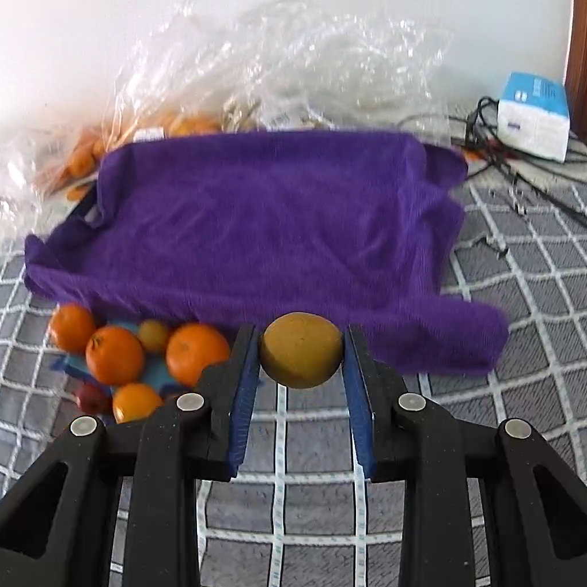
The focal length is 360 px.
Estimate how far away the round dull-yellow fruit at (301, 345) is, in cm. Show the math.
Physical span ~ 2.5 cm
Endpoints: (301, 312), (301, 388)
Span in pixels = 388 - 312 = 76 px
Depth = focal length * physical span / span in pixels = 360 * 2.5 / 76 = 11.8 cm
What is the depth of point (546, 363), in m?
0.171
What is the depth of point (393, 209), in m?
0.289
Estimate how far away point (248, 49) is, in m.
0.389
